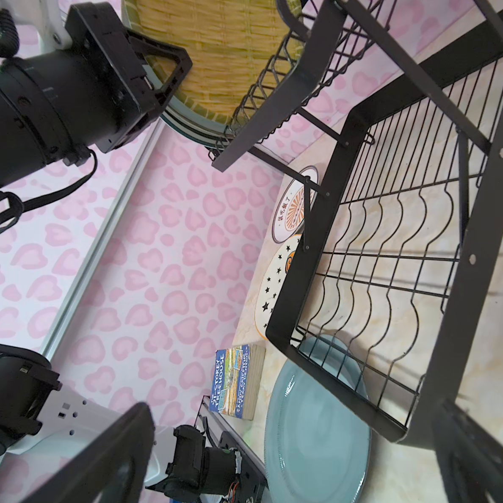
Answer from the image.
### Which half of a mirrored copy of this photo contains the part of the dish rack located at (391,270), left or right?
left

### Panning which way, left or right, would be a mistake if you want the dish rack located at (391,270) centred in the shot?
left

